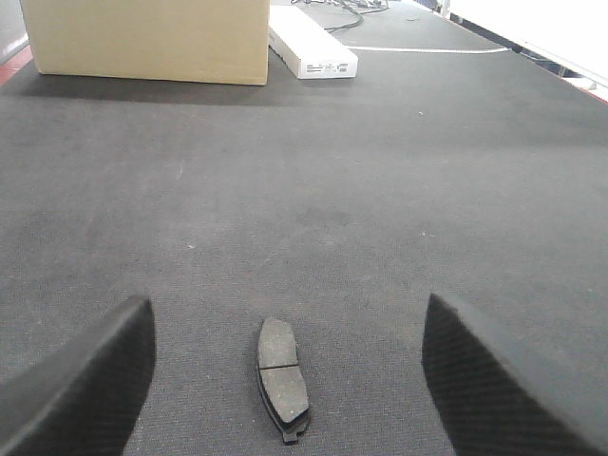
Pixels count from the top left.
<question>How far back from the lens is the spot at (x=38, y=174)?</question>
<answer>24.4 in.</answer>
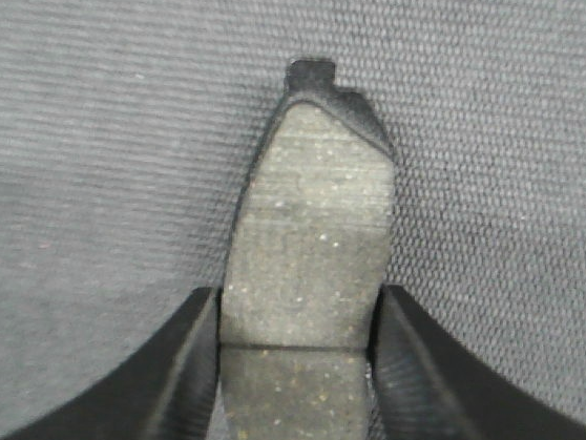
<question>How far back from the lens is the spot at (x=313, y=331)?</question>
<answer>4.4 in.</answer>
